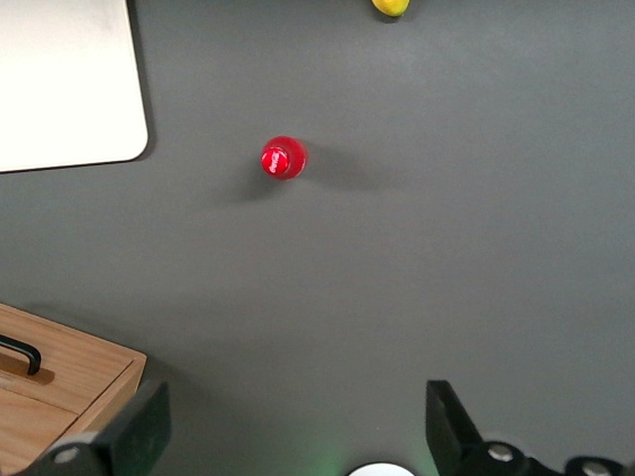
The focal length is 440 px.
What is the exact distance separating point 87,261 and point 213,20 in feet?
1.223

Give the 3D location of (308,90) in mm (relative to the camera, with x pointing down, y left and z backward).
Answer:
(-193, 11, -569)

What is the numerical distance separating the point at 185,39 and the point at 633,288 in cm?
70.6

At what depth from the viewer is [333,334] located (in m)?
0.647

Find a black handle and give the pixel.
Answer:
(3,341)

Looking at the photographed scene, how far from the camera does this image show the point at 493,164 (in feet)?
1.904

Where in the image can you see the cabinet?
[78, 380]

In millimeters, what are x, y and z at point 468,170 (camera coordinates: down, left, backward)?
(-90, -203, -583)

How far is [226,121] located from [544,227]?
0.457 metres

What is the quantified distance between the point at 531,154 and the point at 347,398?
0.440 metres

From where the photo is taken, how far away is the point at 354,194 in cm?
59.7

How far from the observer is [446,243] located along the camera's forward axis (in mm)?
608

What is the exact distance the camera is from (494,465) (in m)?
0.091

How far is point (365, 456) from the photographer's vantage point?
0.692 meters

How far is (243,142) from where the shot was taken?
1.922 feet

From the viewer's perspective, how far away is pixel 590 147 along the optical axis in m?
0.570
